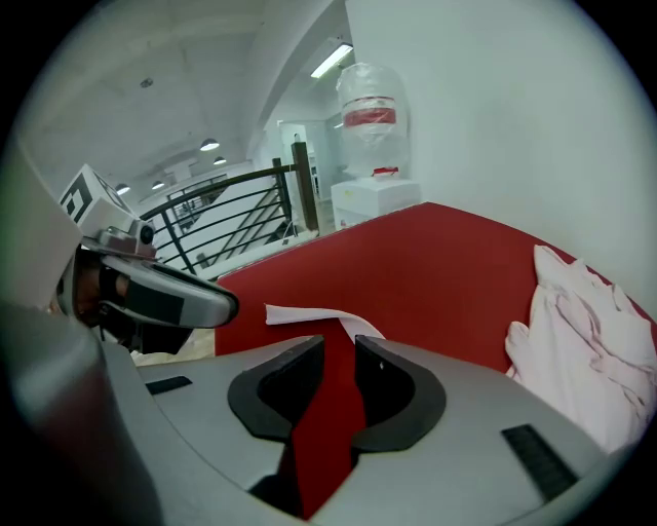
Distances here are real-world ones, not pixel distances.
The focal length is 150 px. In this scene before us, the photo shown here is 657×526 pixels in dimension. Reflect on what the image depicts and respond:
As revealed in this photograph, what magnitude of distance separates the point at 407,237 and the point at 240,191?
8.794ft

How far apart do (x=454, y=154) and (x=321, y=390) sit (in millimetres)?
750

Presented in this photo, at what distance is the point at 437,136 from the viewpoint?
0.437m

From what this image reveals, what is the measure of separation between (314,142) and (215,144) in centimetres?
289.8

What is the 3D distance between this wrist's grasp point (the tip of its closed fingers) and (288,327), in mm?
92

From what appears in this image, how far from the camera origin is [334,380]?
0.122 metres

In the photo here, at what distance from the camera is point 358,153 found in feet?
1.640

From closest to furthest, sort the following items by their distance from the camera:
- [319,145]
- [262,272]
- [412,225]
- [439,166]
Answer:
[262,272]
[412,225]
[439,166]
[319,145]

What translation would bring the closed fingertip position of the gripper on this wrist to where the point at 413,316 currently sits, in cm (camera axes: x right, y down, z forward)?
(10.0, 1.4, 6.2)

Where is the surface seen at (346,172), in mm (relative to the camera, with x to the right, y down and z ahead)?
(47, -367, 590)

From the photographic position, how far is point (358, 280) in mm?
236

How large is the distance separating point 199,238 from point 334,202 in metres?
2.382

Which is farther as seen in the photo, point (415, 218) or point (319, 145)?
point (319, 145)

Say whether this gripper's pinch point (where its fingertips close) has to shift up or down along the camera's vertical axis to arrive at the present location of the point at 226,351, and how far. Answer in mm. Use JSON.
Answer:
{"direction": "down", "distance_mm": 58}

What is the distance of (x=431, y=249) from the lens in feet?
0.934

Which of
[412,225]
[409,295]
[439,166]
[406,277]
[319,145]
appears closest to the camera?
[409,295]

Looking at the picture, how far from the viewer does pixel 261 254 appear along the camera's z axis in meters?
1.985

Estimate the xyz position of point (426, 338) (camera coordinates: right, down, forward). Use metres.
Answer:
(0.098, 0.083, 0.142)

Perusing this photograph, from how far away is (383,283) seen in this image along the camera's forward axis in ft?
0.737

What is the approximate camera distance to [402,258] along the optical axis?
0.886 feet

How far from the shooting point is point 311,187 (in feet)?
6.160

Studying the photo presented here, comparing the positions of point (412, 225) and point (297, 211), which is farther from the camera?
point (297, 211)

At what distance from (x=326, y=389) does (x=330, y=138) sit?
4737 mm

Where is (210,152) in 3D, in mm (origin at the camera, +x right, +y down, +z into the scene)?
(-3904, -3409, 3515)

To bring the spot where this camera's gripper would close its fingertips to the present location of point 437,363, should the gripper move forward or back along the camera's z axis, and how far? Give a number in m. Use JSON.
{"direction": "back", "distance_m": 0.046}

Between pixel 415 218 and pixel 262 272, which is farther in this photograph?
pixel 415 218

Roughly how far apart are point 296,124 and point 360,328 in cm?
454.1
